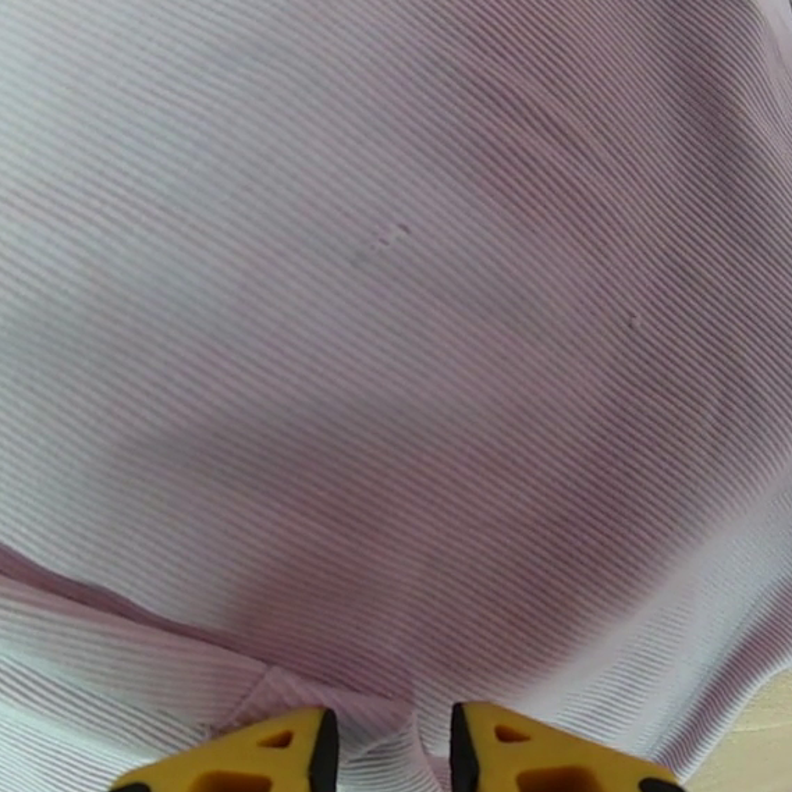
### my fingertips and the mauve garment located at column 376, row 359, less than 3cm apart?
No.

